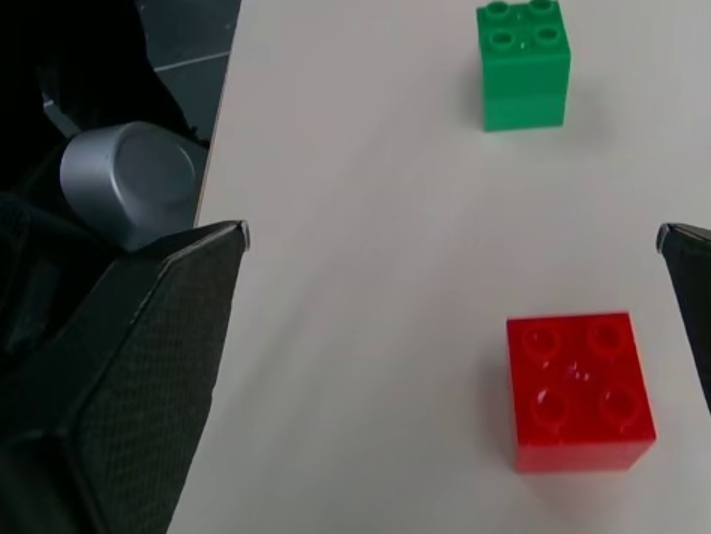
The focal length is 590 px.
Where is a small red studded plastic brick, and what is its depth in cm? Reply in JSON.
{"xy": [581, 404], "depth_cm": 13.2}
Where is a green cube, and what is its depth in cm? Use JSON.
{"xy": [524, 44], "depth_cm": 19.9}
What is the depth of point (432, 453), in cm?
16.2
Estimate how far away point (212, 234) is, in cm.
8.9
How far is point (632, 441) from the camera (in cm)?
12.7
